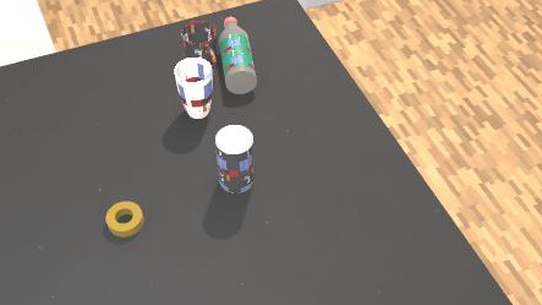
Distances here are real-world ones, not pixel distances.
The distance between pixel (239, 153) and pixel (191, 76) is 26 cm.
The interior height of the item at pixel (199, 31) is 8 cm.
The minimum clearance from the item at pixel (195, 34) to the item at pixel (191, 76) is 6 cm.
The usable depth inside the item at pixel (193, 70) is 11 cm.
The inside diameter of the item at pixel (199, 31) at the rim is 7 cm.
